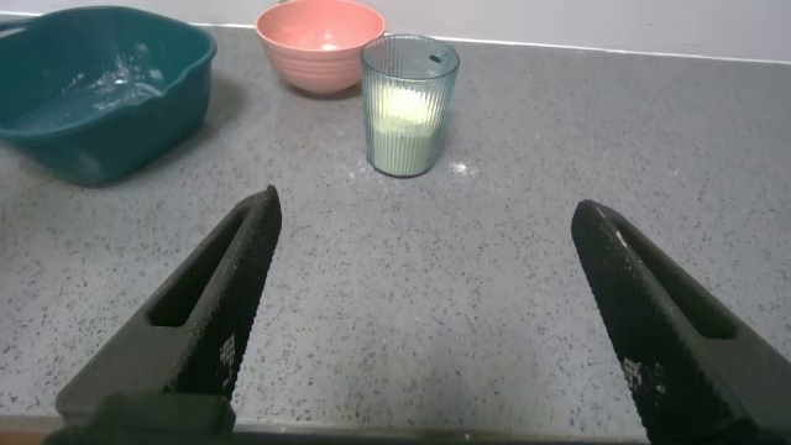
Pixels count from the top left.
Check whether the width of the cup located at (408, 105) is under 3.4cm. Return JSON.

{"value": false}

